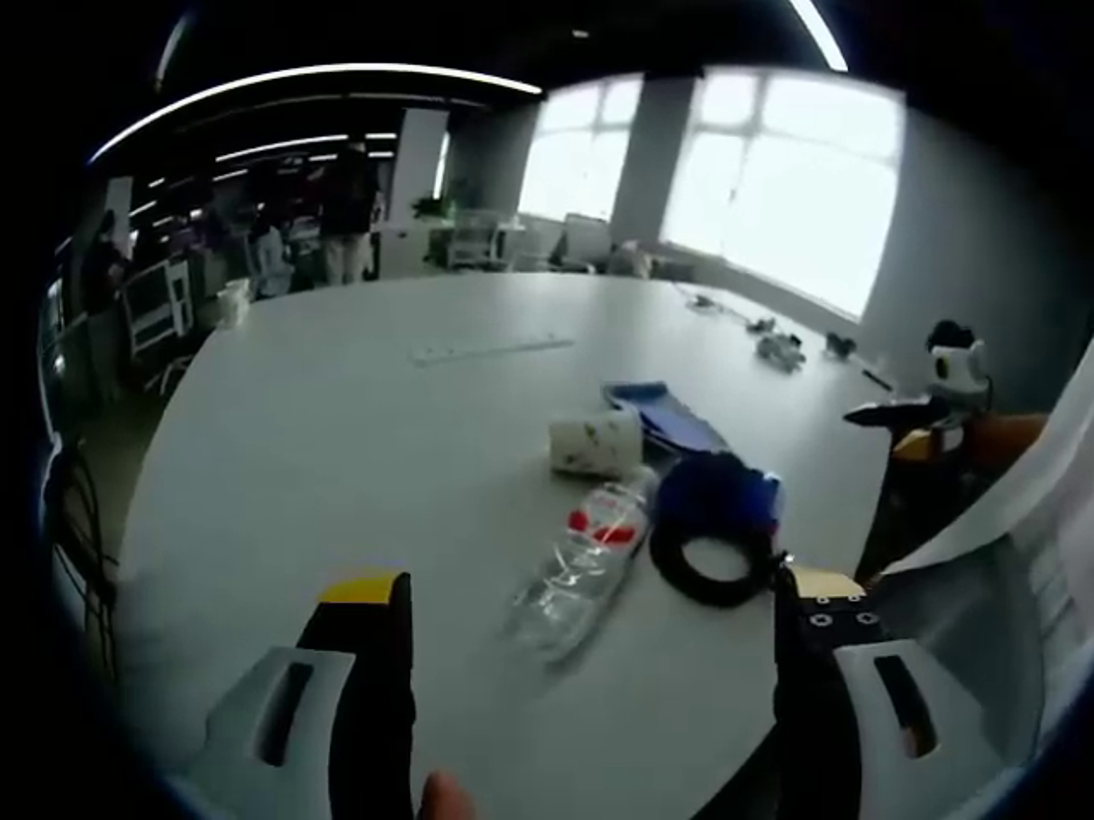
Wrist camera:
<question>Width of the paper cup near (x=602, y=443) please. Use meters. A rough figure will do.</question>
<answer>0.06 meters.</answer>
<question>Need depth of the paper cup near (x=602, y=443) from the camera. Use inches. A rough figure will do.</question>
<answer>13 inches.</answer>
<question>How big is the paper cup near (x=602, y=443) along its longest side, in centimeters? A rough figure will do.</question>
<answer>8 centimeters.</answer>
